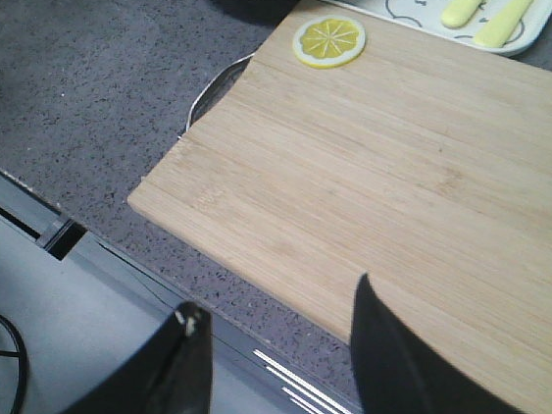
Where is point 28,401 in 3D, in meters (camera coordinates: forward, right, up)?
(1.154, -0.587, -0.462)

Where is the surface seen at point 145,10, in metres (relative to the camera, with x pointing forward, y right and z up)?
(0.471, -0.128, 0.192)

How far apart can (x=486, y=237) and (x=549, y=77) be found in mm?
138

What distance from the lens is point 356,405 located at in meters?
0.274

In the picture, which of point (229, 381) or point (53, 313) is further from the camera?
point (53, 313)

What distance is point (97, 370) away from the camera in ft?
3.826

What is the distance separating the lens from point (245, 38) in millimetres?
432

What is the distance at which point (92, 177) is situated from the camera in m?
0.379

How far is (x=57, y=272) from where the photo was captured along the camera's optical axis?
131.0 cm

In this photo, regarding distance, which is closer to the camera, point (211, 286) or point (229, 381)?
point (211, 286)

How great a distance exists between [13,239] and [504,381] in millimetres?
1425

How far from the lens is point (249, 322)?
0.303 meters

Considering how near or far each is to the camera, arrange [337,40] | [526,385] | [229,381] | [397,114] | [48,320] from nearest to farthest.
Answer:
[526,385], [397,114], [337,40], [229,381], [48,320]

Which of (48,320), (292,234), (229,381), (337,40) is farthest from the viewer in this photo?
(48,320)

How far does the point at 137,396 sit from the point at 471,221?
26.5cm

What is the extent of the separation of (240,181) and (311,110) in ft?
0.256

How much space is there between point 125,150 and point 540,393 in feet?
1.058

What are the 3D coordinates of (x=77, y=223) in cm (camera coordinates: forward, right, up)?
(36.4, -14.9, -1.2)

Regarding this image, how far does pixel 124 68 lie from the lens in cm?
43.6

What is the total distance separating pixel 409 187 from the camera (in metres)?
0.316

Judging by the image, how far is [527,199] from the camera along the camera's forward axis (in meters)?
0.300

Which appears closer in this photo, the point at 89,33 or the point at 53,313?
the point at 89,33

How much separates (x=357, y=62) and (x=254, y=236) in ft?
0.541
